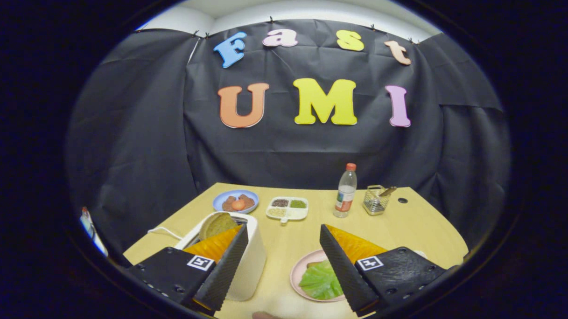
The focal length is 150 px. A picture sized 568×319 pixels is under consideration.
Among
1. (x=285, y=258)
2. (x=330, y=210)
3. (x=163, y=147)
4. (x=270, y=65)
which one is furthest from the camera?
(x=270, y=65)

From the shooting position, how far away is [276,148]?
85.3cm

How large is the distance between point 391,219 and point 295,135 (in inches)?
26.91

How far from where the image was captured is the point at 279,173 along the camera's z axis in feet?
2.877

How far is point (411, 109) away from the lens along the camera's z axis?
653 mm

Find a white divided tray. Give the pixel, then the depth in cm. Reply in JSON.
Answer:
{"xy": [287, 209], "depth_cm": 55.6}

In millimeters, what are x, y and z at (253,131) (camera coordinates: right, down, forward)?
(-176, -187, 844)

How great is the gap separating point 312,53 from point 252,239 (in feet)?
3.473

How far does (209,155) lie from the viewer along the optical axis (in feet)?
2.926

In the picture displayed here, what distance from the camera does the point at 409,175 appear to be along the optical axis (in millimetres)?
763

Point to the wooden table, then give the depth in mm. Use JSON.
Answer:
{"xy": [290, 237], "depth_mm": 411}

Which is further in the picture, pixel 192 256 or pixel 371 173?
pixel 371 173

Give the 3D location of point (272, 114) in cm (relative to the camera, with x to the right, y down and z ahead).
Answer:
(-6.8, -29.6, 81.8)

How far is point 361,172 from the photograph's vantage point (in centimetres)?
82.1

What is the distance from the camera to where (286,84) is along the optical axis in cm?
77.2

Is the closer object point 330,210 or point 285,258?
point 285,258

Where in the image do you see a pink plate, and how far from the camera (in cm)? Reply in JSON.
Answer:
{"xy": [299, 270], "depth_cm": 26.1}

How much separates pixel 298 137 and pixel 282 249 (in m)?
0.652

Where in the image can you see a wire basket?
[375, 200]

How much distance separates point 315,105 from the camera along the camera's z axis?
78.2cm

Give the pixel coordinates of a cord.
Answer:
(173, 234)

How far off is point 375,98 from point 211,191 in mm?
1117

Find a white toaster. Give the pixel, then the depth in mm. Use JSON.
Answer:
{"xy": [251, 263], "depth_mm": 211}
